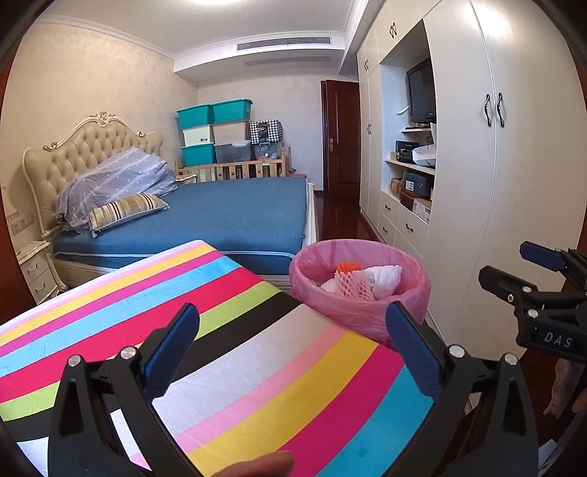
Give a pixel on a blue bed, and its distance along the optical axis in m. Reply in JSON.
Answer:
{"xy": [235, 217], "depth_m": 1.128}

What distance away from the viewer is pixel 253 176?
3.272 meters

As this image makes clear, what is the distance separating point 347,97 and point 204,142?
2.492 meters

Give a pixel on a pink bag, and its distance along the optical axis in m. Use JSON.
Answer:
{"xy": [415, 301], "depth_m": 0.287}

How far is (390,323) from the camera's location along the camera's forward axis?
0.337 ft

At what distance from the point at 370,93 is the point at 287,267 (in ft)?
7.278

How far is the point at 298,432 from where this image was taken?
15.3cm

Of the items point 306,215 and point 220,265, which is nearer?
point 220,265

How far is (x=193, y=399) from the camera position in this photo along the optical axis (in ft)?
0.586

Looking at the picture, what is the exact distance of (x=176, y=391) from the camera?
0.599 ft

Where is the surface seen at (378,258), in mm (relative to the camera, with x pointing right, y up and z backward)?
(181, -37, -464)

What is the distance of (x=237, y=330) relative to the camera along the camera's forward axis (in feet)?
0.918

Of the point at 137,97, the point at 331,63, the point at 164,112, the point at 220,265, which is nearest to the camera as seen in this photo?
the point at 220,265

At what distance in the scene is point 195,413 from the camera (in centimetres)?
16.3

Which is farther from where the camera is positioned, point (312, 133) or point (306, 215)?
point (312, 133)

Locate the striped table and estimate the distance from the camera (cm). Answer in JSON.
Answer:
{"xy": [228, 341], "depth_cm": 26.0}

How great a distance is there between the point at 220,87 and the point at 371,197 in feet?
11.522

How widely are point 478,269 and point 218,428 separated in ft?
3.097

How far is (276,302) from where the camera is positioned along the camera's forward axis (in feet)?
1.093

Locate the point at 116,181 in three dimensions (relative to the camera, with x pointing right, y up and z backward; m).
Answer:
(-1.445, 0.486, -1.372)

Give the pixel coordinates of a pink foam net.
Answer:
(350, 286)
